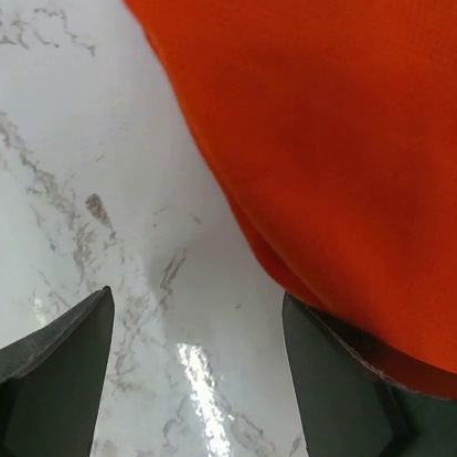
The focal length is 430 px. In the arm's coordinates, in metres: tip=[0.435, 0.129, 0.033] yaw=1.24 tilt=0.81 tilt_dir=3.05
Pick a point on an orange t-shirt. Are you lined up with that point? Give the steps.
Orange t-shirt: pixel (372, 114)
Going straight down, the gripper lands at: (209, 290)
Error right in the picture ≈ 0.057 m
Error up in the picture ≈ 0.062 m
Picture right, in the arm's axes = (cos(yaw), sin(yaw)) = (cos(1.24), sin(1.24)) = (0.325, 0.946)
Picture up, in the arm's axes = (-sin(yaw), cos(yaw)) = (-0.946, 0.325)
Move = error right × picture right + error up × picture up = 0.057 × (0.325, 0.946) + 0.062 × (-0.946, 0.325) = (-0.040, 0.074) m
Target = tip + move = (0.435, 0.129) + (-0.040, 0.074) = (0.395, 0.203) m
Distance to move = √((-0.040)² + 0.074²) = 0.084 m
Lined up (within 0.02 m)? 0.084 ≥ 0.02, so no
